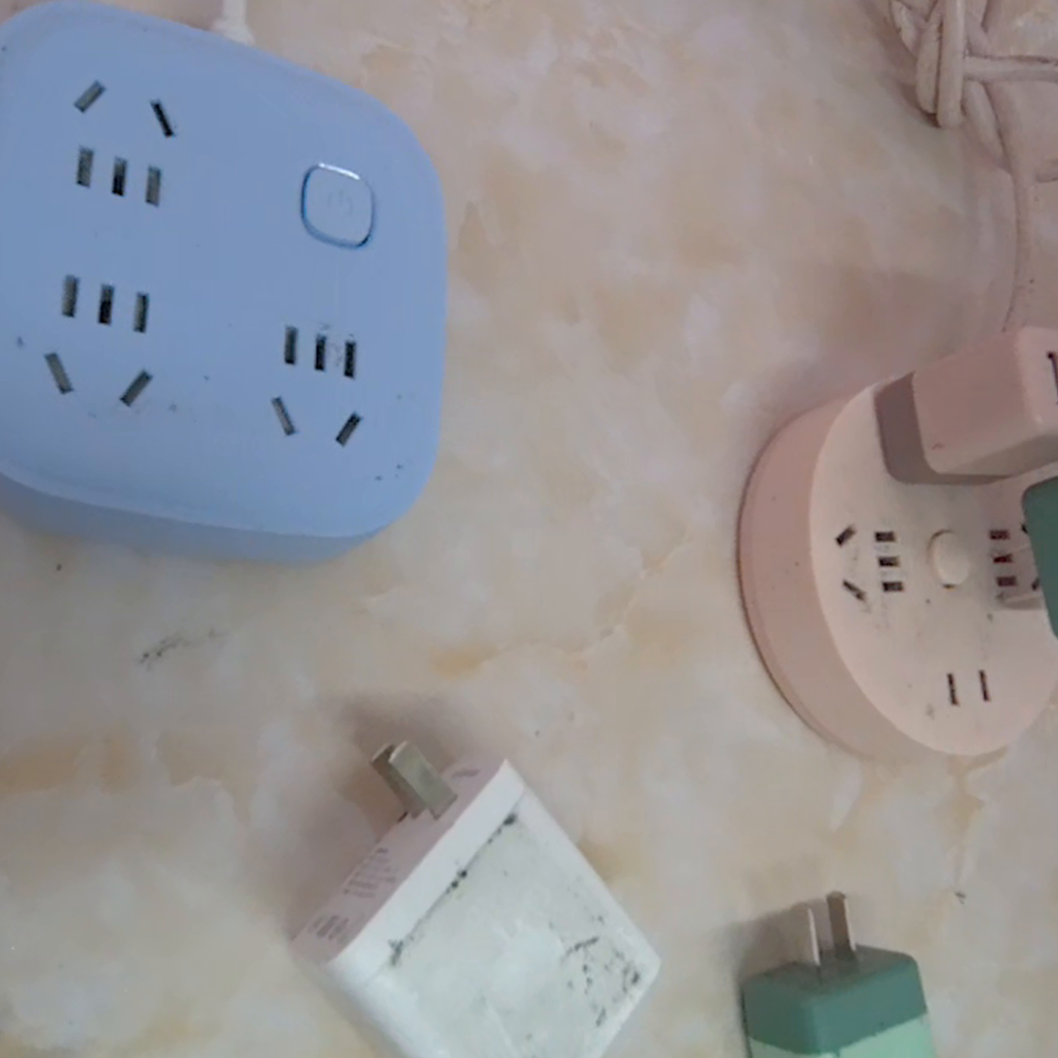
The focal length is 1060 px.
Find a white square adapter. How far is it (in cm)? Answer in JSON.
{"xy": [471, 947], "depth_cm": 20.8}
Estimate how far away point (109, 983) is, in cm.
20.6
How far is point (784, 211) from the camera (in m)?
0.327
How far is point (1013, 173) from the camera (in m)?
0.361
